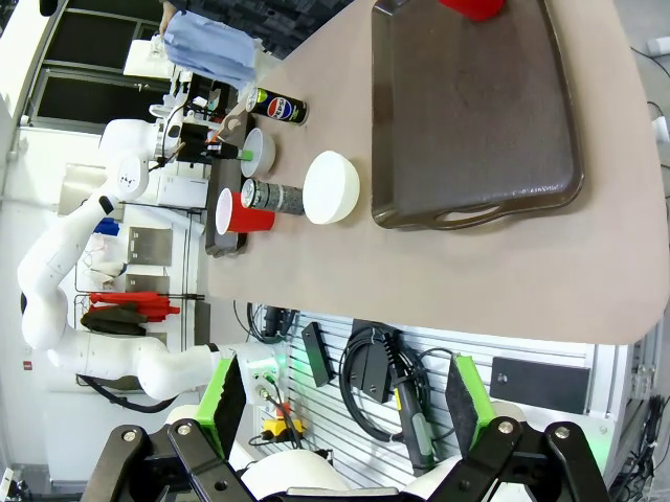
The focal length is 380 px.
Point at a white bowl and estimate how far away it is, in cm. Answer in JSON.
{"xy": [331, 190], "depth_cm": 54.7}
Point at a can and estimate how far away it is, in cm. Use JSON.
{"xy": [264, 101], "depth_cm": 65.0}
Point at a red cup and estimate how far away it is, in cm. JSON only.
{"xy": [238, 219], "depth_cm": 75.1}
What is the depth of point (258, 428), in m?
1.16
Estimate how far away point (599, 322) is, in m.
0.28
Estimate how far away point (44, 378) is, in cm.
283.4
